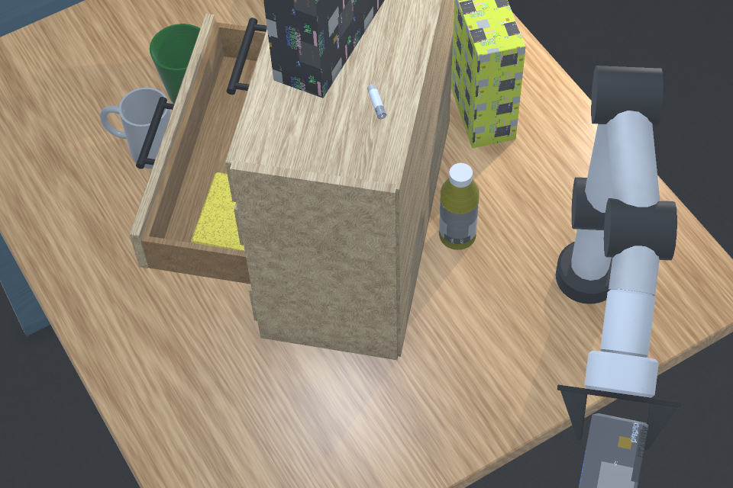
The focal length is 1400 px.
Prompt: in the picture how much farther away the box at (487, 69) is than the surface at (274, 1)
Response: 39 cm.

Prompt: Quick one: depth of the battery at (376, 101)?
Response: 156 cm.

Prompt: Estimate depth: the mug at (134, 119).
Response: 200 cm.

